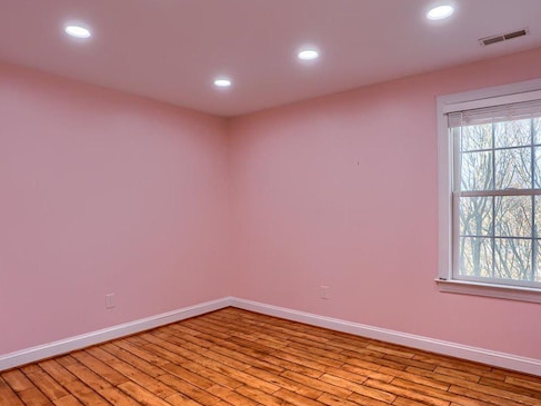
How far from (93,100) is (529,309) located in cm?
426

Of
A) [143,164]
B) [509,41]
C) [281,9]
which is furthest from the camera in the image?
[143,164]

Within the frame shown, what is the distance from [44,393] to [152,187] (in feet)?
7.18

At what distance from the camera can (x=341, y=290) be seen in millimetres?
3992

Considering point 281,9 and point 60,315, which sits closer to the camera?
point 281,9

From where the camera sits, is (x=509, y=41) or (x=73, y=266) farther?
(x=73, y=266)

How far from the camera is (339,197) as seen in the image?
4.01 meters

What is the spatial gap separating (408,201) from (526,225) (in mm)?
941

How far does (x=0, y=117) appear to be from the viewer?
3089mm

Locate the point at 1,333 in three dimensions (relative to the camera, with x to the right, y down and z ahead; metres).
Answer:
(-2.20, 1.07, 3.05)

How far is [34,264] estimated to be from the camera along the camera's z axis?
10.7ft

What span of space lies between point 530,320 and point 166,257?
11.6ft

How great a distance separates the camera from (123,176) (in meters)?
3.92

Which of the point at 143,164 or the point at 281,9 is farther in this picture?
the point at 143,164

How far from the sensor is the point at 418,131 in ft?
11.4

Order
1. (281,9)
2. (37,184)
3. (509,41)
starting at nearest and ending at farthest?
(281,9)
(509,41)
(37,184)

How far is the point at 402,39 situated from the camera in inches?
109

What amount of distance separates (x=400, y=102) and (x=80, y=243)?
333cm

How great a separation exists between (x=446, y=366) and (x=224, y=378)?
1.81 meters

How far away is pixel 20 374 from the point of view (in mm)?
2967

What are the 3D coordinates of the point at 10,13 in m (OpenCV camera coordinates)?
(-1.61, -1.17, 2.36)

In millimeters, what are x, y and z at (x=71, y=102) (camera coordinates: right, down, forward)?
(-1864, -936, 3545)

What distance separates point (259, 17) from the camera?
2.44 metres
